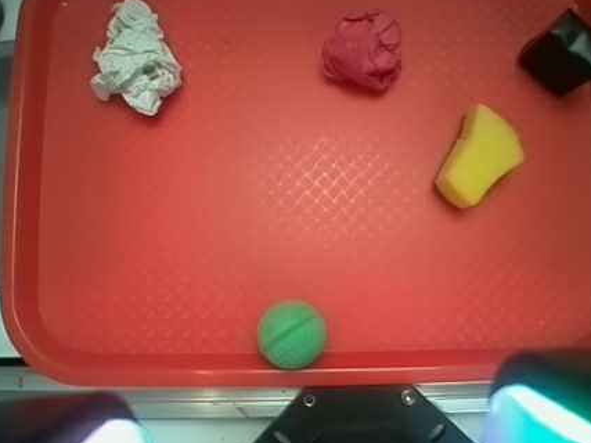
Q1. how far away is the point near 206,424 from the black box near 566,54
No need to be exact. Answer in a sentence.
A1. Measured point to point, the black box near 566,54 and the point near 206,424 are 0.32m apart.

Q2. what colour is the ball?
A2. The ball is green.

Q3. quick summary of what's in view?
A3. A red tray holding two crumpled wads, a small ball, a yellow spongy-looking piece and a black blocky object, with the gripper along the bottom edge.

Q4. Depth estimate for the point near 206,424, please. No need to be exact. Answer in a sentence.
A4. The camera is separated from the point near 206,424 by 0.28m.

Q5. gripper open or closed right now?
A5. Open, fingers wide apart.

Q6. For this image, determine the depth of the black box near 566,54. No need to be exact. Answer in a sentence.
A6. The distance from the camera to the black box near 566,54 is 0.26m.

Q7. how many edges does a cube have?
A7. A cube has 12 edges.

